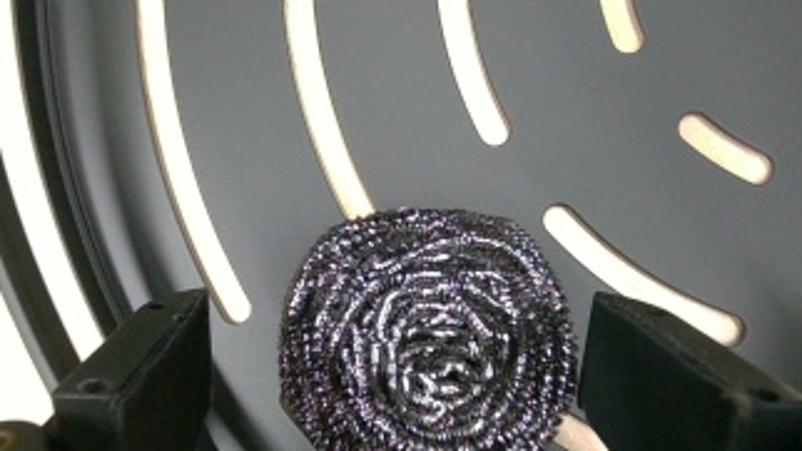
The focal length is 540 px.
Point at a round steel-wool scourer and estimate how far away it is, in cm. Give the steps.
Location: (427, 360)
Edge pixels: (280, 356), (574, 356)
Apparent size = 574 - 280 = 294 px
True size: about 5.6 cm
Depth = focal length * true size / apparent size = 540 * 5.6 / 294 = 10.3 cm
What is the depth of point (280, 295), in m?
0.144
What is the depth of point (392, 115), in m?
0.143
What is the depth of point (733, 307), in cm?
13.7
